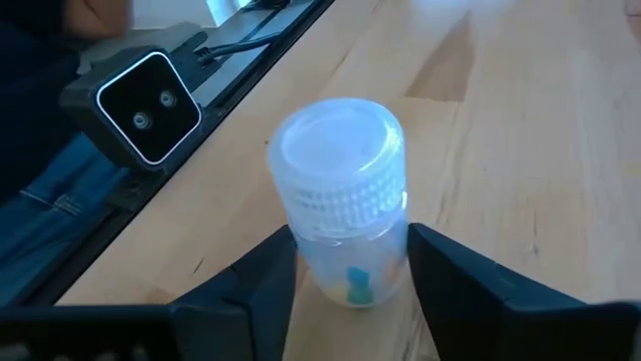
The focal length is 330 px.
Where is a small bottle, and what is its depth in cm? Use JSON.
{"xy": [337, 144], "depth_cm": 7.6}
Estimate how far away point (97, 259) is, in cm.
14.4
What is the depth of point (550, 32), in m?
0.20
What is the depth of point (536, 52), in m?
0.19
